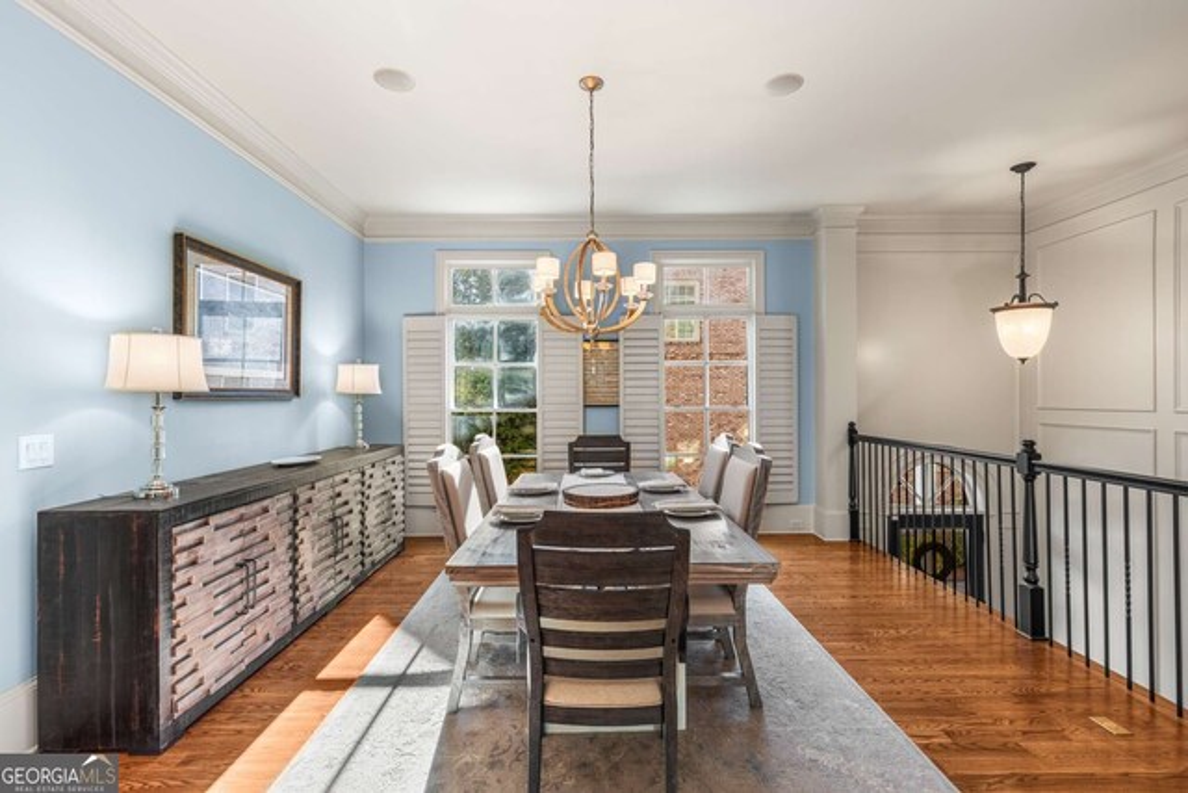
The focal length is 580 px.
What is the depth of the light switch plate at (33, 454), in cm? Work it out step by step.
Edge pixels: (17, 451), (54, 451)
Real size ≈ 13.5 cm
Apparent size = 54 − 17 = 37 px
Distance from the camera = focal length × real size ÷ apparent size = 580 × 13.5 ÷ 37 = 211.6 cm
